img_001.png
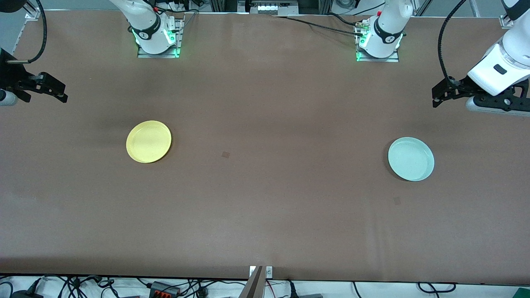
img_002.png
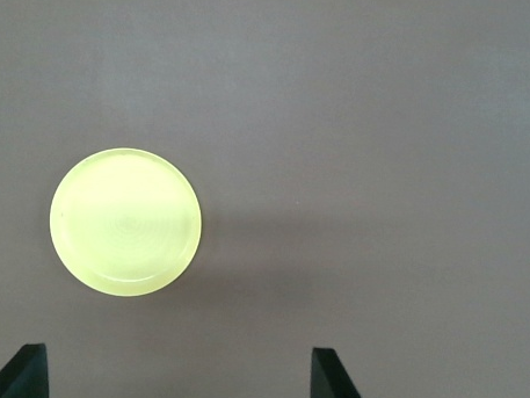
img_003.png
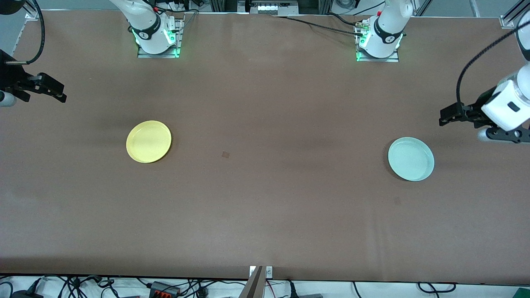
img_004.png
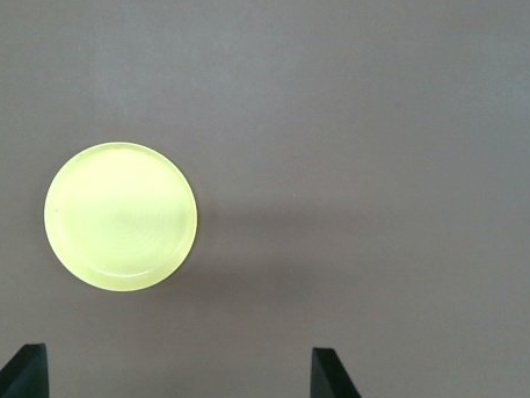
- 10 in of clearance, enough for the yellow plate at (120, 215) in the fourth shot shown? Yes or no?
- yes
